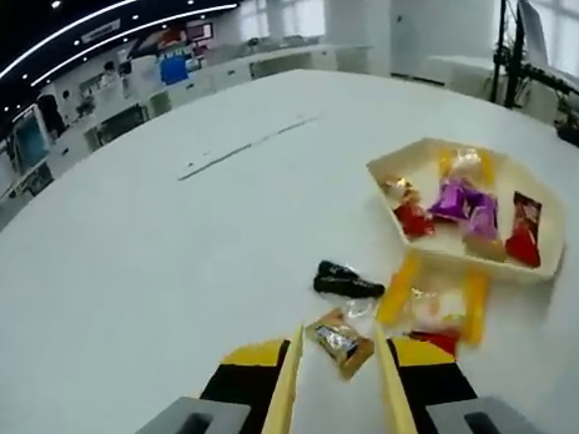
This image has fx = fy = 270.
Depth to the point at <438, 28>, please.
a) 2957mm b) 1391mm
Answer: a
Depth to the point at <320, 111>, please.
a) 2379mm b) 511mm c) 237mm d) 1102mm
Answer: b
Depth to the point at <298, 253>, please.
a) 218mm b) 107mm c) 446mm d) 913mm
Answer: a
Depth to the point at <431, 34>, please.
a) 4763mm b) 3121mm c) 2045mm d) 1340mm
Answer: b
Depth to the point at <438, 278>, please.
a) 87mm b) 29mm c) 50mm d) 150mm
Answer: d
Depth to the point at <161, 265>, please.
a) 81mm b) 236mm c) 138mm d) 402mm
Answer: b
